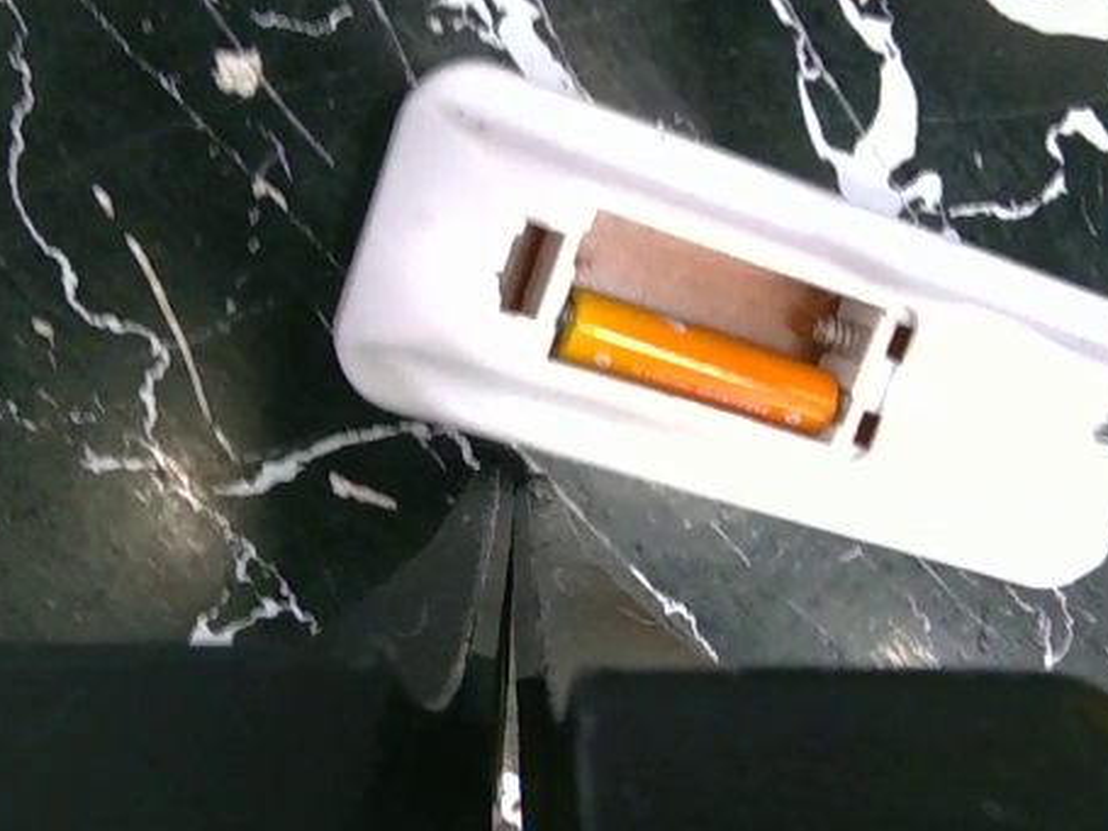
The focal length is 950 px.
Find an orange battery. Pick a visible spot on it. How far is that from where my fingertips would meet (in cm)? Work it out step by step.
Where the fingertips would meet: pixel (509, 495), depth: about 14.9 cm
Orange battery: pixel (612, 337), depth: about 13.0 cm
Ahead = object depth - fingertip depth = 13.0 - 14.9 = -1.9 cm
Right of the fingertips: about 1.4 cm
Down from the fingertips: about -2.4 cm
Distance = sqrt(ahead^2 + right^2 + down^2) = sqrt((-1.9)^2 + 1.4^2 + (-2.4)^2) = 3.4 cm
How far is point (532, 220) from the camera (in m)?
0.126
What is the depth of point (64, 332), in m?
0.136
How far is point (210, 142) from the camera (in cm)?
13.5
